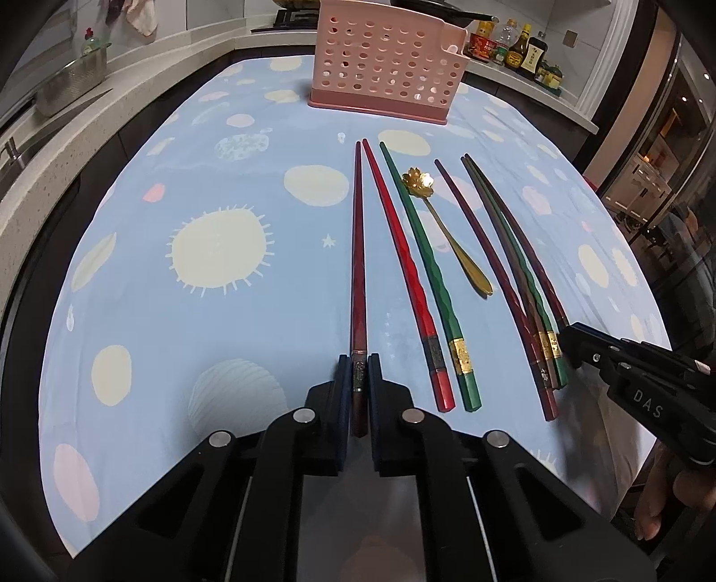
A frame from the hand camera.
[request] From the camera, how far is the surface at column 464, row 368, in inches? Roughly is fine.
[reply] 5
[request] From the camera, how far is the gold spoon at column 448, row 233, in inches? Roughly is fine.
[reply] 7
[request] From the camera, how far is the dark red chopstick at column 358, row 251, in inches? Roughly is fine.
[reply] 7
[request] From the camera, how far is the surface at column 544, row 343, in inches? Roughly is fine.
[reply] 6
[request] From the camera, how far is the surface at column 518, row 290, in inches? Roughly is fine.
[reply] 7
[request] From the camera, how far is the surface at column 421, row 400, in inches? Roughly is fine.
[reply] 5
